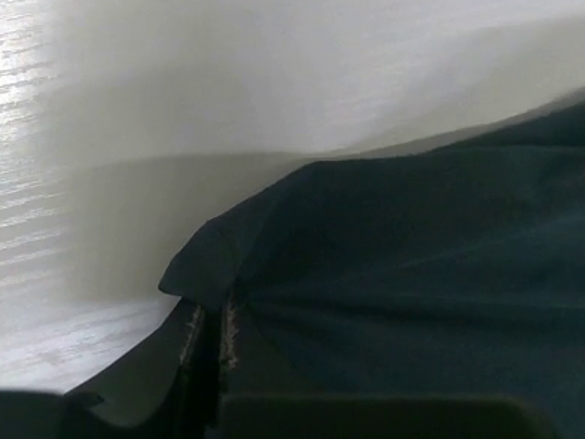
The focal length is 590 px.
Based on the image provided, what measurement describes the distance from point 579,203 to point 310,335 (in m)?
0.08

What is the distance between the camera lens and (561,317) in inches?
7.19

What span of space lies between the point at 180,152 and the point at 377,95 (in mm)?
50

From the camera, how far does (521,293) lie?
175 millimetres

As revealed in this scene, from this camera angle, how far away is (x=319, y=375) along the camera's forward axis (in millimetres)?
165

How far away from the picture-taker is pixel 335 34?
139 millimetres

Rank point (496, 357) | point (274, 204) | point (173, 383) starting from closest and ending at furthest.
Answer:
1. point (173, 383)
2. point (274, 204)
3. point (496, 357)

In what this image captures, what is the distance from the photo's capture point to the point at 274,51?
137 millimetres

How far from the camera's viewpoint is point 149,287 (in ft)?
0.49

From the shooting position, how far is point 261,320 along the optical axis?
0.507ft

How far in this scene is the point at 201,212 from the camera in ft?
0.48

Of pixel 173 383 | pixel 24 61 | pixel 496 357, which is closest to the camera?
pixel 173 383

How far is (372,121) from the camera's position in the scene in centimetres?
14.9

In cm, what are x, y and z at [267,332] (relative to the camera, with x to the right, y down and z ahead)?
(-0.7, 3.0, 15.6)

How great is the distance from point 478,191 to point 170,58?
0.09m

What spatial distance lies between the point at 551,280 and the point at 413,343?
0.04 metres

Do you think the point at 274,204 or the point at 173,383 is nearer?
the point at 173,383

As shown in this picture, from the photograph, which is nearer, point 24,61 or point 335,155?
point 24,61

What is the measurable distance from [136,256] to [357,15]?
0.261 ft

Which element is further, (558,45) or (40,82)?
(558,45)

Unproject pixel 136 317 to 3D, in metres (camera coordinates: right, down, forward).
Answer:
(-0.041, 0.026, 0.152)

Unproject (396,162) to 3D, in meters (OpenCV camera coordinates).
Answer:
(0.026, -0.015, 0.153)

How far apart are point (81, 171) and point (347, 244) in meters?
0.07
